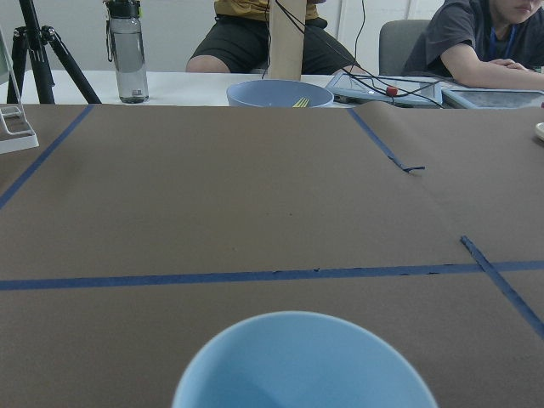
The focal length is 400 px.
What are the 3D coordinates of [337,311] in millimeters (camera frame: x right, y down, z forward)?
(44, 70, 264)

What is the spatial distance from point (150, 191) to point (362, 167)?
0.237m

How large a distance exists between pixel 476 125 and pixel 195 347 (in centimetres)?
55.4

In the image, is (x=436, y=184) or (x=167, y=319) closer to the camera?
(x=167, y=319)

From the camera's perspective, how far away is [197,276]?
286 mm

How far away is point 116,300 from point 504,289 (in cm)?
27.6

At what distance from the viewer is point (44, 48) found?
68.0 centimetres

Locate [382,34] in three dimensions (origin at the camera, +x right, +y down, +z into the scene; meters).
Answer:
(0.476, -0.741, 1.701)

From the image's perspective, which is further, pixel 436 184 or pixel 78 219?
pixel 436 184

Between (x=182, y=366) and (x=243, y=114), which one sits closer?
(x=182, y=366)

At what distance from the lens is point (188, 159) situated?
45.5cm

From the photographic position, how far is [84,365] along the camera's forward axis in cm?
22.0

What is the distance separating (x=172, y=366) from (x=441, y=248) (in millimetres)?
231

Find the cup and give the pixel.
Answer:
(305, 365)

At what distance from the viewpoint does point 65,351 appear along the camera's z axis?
0.746ft

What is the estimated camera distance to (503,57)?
54.18 inches

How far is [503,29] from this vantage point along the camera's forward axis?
4.357 ft

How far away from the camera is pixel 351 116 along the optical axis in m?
0.610
